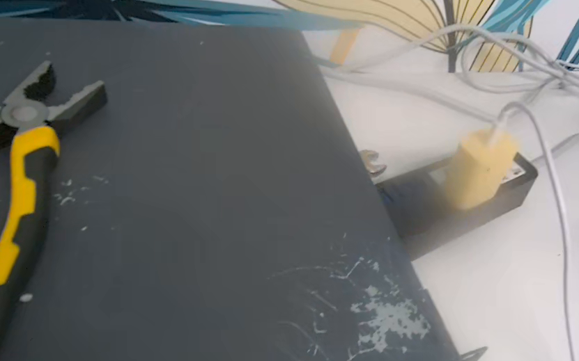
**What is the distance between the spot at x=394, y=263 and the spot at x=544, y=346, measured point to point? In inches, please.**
5.0 inches

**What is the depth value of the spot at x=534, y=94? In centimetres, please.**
50.3 centimetres

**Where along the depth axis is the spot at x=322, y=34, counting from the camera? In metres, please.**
0.484 metres

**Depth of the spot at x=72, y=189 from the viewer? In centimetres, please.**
26.5 centimetres

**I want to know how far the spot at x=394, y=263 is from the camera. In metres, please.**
0.254 metres

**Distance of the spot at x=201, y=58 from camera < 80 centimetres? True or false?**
true

